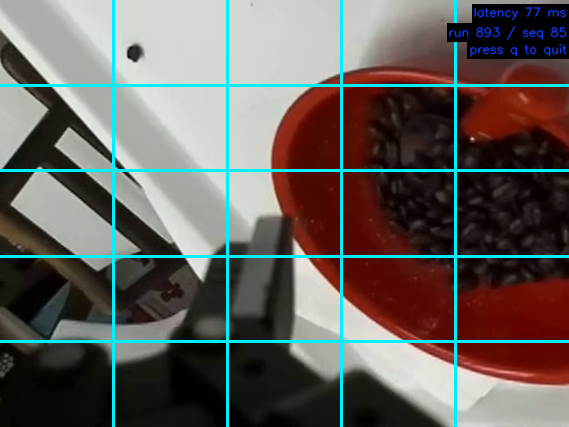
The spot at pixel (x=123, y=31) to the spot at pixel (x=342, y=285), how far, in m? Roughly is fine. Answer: 0.17
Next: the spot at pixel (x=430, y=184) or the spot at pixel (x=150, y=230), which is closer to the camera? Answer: spot at pixel (x=430, y=184)
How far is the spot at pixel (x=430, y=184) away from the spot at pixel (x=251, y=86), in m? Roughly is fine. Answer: 0.11
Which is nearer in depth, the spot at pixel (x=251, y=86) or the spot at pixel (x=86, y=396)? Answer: spot at pixel (x=86, y=396)
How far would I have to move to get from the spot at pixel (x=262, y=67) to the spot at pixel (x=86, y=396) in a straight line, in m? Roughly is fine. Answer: 0.31
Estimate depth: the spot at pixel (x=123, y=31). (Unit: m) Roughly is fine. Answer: 0.43
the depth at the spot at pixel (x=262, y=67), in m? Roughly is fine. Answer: 0.40
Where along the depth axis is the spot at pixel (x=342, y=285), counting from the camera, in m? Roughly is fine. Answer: 0.37
